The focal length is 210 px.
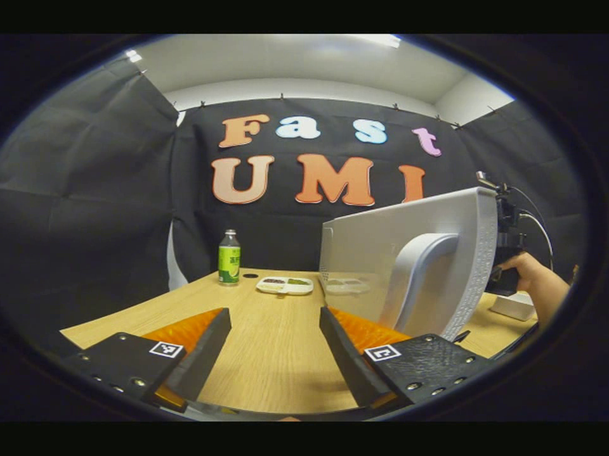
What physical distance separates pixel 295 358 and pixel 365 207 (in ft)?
2.593

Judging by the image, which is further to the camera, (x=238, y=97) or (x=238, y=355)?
(x=238, y=97)

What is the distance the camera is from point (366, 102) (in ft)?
3.305

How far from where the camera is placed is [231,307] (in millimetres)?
381

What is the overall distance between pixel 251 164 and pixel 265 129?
0.908 feet

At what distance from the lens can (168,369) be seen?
1.88 inches

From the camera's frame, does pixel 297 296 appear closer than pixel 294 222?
Yes

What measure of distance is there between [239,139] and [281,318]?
1065mm

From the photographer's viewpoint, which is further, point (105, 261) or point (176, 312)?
point (105, 261)

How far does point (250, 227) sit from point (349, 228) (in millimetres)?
683

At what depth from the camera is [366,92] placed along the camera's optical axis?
1.043 m

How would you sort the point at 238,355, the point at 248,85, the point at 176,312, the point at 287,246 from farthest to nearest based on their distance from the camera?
the point at 248,85
the point at 287,246
the point at 176,312
the point at 238,355

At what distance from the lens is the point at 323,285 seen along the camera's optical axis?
20.15 inches

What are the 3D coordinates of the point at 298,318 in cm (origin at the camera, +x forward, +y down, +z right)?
(36.4, 20.4, -0.6)

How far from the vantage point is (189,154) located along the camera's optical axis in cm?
101.4

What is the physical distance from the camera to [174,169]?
959mm

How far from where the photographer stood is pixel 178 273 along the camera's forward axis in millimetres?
927

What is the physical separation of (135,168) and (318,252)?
0.968 meters

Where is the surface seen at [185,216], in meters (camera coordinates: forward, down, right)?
(0.957, -0.072, -0.637)

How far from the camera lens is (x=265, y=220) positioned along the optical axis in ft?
3.107

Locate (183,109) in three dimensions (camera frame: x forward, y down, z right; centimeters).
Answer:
(114.8, -111.6, -92.4)

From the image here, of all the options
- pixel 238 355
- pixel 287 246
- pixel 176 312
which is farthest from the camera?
pixel 287 246

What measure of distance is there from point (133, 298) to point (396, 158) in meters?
1.441
